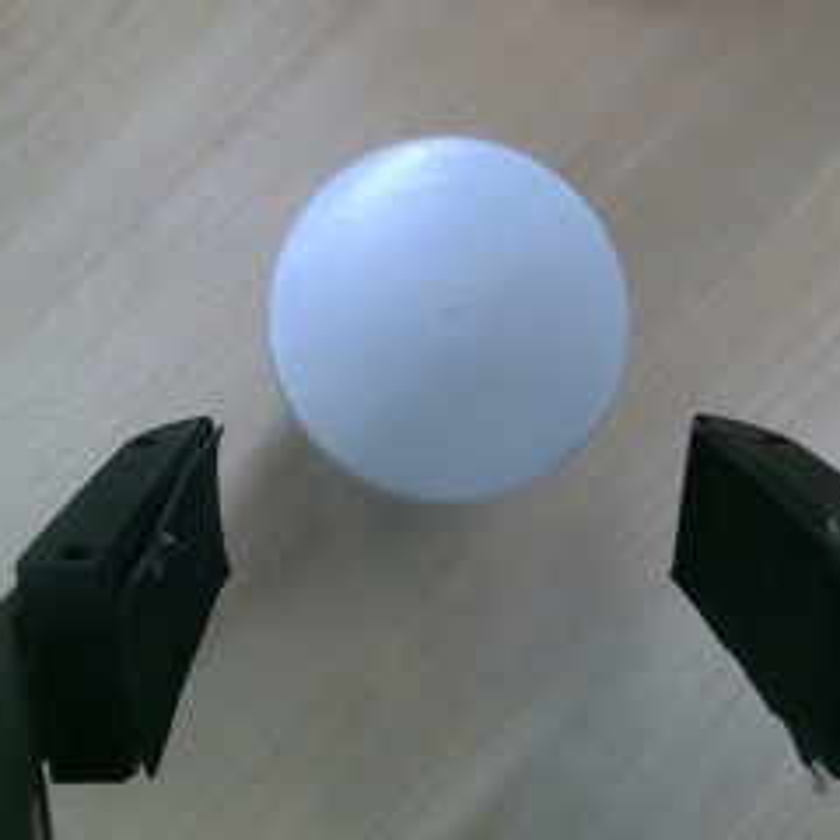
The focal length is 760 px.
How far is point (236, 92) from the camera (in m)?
0.133
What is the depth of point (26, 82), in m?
0.129
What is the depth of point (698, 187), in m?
0.144
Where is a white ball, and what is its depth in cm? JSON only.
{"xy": [453, 299], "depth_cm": 8.3}
